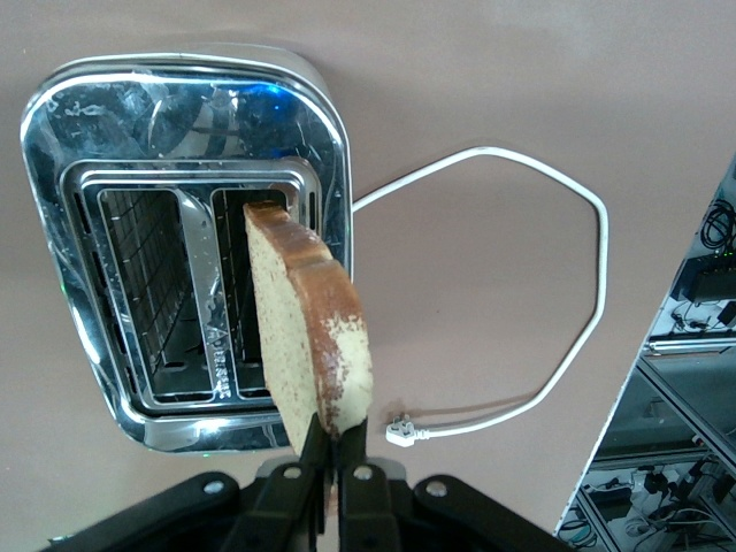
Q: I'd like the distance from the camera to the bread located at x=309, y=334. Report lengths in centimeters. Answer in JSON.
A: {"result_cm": 14}
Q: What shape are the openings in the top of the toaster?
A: They are long, narrow slots, roughly rectangular.
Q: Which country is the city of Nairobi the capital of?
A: Nairobi is the capital of Kenya.
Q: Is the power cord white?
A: Yes, it's white.
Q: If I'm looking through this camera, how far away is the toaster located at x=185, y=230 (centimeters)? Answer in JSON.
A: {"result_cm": 22}
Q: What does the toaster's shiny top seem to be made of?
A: Polished metal
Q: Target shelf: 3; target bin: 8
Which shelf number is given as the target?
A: The target shelf is number 3.
